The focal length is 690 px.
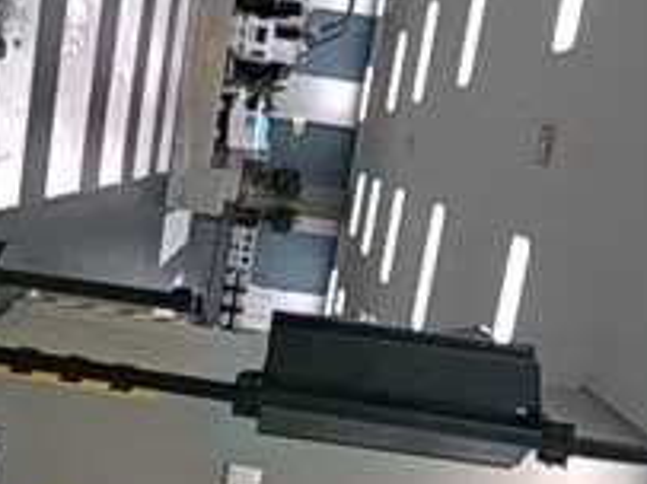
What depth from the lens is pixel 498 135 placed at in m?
5.494

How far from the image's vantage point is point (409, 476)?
100.51 inches

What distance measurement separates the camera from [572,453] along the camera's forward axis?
1.760 meters

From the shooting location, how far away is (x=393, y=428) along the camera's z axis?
6.047 feet

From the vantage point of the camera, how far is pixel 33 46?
9.117ft

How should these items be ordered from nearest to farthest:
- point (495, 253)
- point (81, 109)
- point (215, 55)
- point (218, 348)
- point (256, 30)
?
point (218, 348), point (81, 109), point (495, 253), point (215, 55), point (256, 30)

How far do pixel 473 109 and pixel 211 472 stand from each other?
4.673m

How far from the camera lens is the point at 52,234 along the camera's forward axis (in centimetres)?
347.4

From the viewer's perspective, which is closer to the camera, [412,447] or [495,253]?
[412,447]

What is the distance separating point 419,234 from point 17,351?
6.124m

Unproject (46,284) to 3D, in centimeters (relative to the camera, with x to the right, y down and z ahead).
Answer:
(-100.5, 15.6, 240.3)

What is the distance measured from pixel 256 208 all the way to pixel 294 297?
5.884 feet

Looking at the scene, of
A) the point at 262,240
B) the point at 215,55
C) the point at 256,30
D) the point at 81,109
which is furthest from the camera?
the point at 262,240

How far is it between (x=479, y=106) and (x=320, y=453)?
4391 millimetres

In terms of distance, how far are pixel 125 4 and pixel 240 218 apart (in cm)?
854.0

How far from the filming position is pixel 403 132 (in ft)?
30.454

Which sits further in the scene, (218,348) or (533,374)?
(218,348)

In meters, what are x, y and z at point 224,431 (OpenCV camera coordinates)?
(-0.366, 0.695, 2.496)

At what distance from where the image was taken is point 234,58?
964.5 centimetres

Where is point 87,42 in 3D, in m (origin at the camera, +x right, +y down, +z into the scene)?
(-1.239, -1.047, 3.501)

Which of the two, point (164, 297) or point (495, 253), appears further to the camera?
point (495, 253)

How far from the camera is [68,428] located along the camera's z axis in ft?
8.079

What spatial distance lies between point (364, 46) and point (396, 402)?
11.196m
